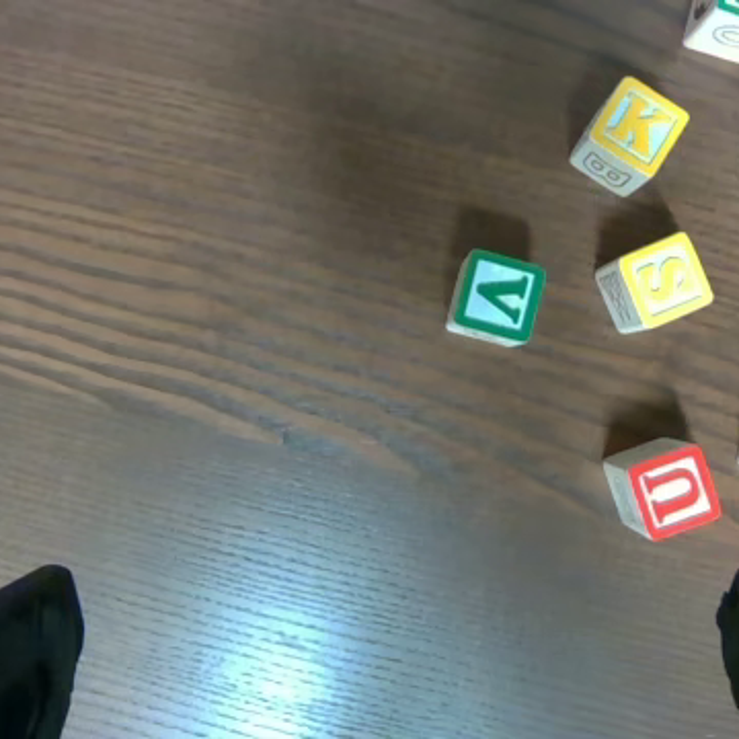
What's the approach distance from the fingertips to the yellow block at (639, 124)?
206 mm
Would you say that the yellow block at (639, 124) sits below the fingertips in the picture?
no
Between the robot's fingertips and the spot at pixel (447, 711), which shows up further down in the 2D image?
the spot at pixel (447, 711)
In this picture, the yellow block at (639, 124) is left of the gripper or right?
right
